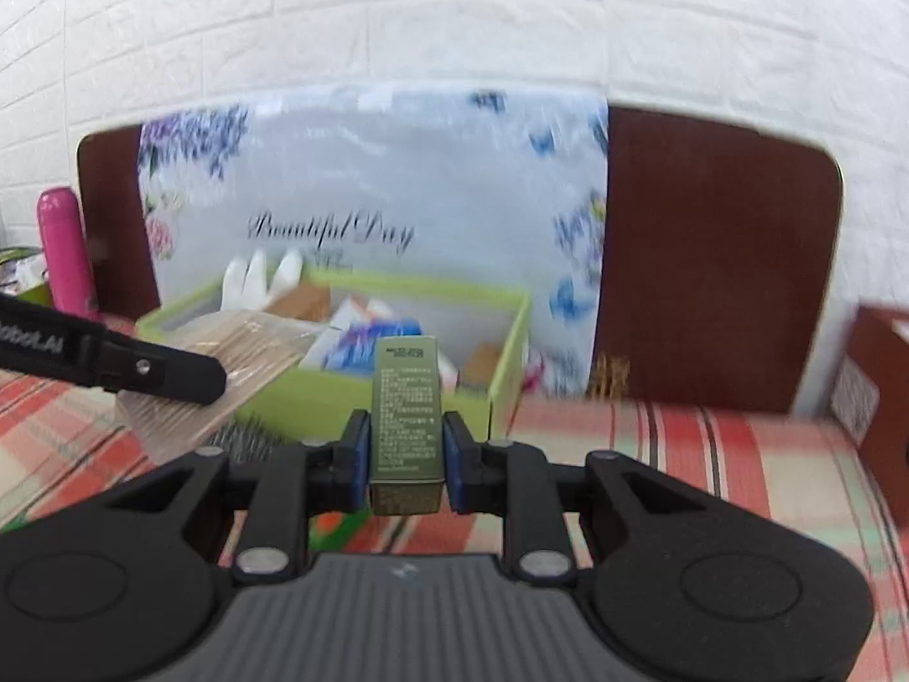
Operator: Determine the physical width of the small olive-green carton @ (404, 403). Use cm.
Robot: 1.8 centimeters.
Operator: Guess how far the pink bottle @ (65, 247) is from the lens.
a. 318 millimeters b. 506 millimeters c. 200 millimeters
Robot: b
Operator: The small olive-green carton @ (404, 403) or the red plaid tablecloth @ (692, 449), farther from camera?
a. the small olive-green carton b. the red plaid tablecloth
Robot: b
